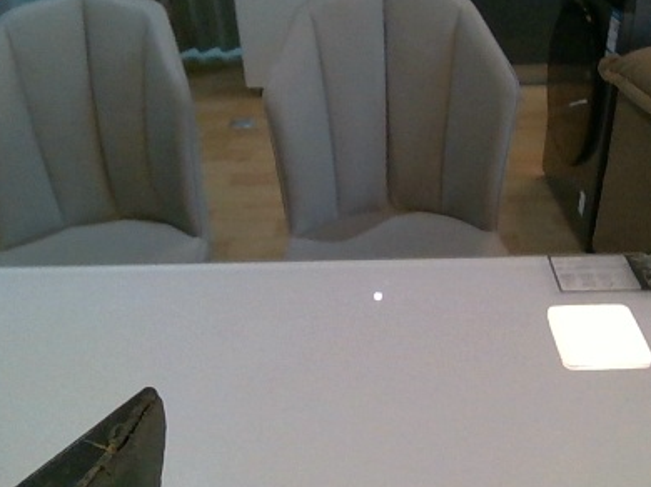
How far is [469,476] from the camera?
517 mm

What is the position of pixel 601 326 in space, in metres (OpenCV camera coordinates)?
(0.288, 0.086, 0.669)

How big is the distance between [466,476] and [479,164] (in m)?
0.74

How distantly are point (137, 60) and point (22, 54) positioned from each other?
0.670ft

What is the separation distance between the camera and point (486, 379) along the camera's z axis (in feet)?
2.02

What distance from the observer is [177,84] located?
1.20 meters

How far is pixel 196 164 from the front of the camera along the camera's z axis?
4.233 feet

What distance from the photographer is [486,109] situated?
110.9cm

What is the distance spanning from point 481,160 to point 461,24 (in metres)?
0.23

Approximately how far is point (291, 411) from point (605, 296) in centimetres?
37.2

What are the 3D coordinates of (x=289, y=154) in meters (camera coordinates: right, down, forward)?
(-0.061, -0.155, 1.176)

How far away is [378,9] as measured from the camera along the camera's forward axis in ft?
3.74

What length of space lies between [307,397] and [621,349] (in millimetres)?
314

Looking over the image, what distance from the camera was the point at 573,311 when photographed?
2.277 feet

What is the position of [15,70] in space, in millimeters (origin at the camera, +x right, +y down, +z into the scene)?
(-545, -304, 1230)

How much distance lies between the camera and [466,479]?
1.690 feet

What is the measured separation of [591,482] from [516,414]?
9.0 centimetres

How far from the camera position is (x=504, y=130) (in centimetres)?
110.6
